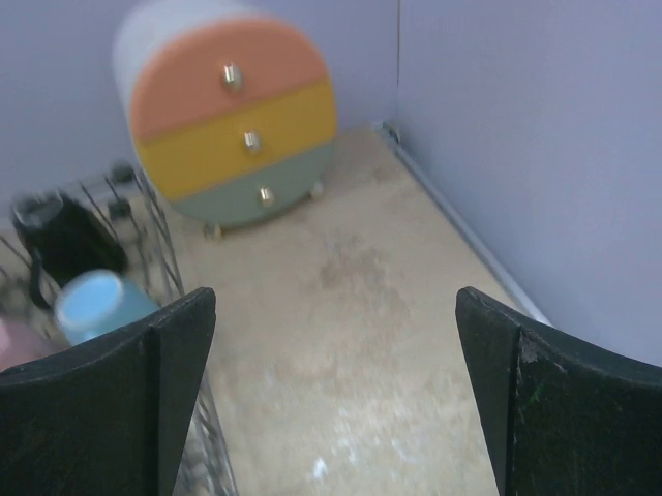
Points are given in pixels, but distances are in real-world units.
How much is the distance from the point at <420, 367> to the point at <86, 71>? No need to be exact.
Just about 22 in.
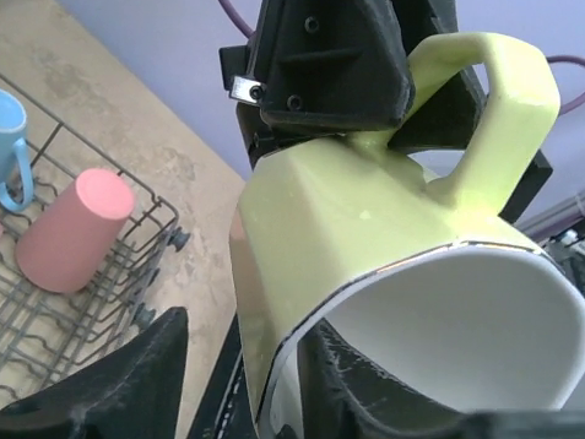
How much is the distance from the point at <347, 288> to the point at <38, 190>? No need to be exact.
Just about 22 in.
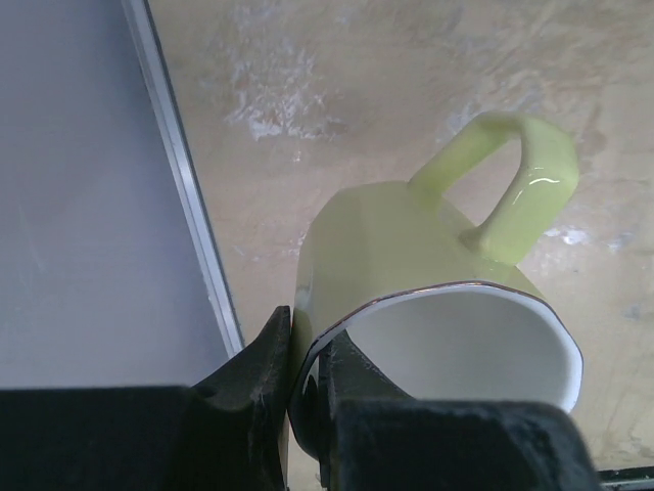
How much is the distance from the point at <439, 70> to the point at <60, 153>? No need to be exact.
Just about 10 in.
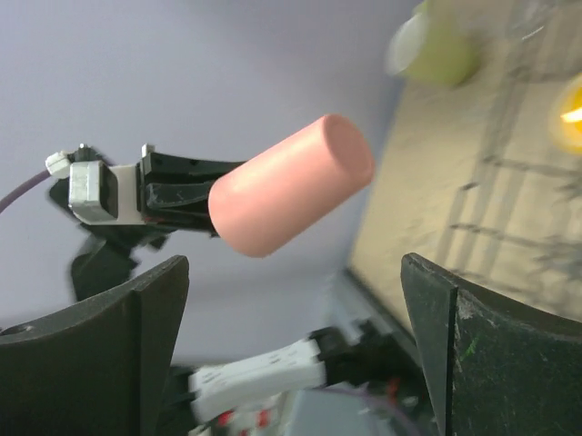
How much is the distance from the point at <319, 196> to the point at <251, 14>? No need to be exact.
Just about 21 in.
